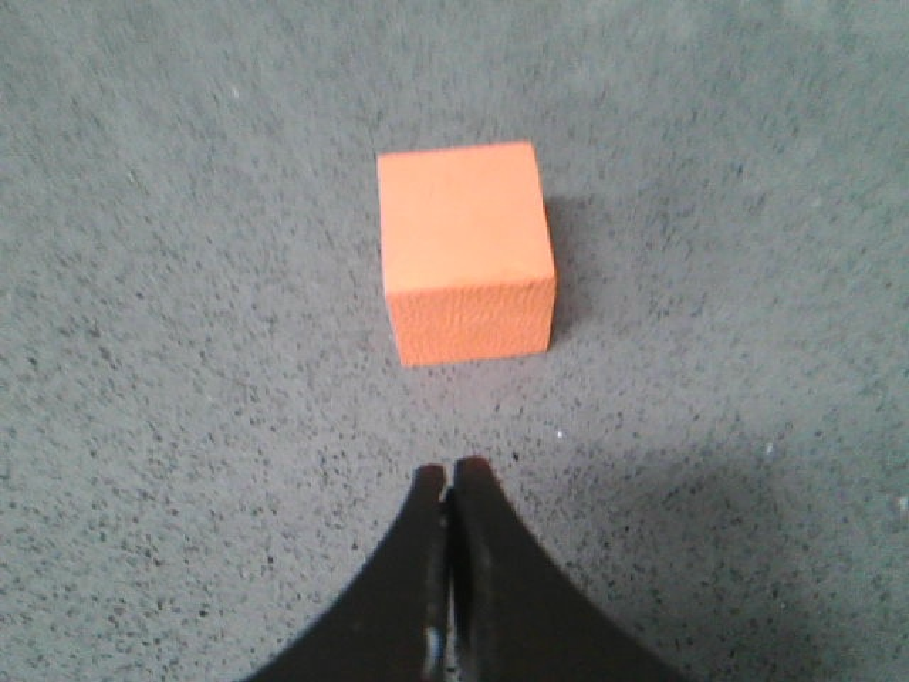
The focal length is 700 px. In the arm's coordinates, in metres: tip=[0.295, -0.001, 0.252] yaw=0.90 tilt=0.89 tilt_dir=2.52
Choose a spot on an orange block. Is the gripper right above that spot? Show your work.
Orange block: at (465, 252)
Where the gripper would land: (491, 631)
Offset right in the image ≈ -0.003 m
Offset up in the image ≈ 0.113 m
Image right, in the arm's axes = (cos(yaw), sin(yaw)) = (cos(0.90), sin(0.90)) = (0.622, 0.783)
Image up, in the arm's axes = (-sin(yaw), cos(yaw)) = (-0.783, 0.622)
Move = offset right × image right + offset up × image up = -0.003 × (0.622, 0.783) + 0.113 × (-0.783, 0.622) = (-0.090, 0.068) m
New position = tip + move = (0.295, -0.001) + (-0.090, 0.068) = (0.205, 0.067) m
Length of the move = √((-0.090)² + 0.068²) = 0.113 m
Lined up (within 0.02 m)? 0.113 ≥ 0.02, so no
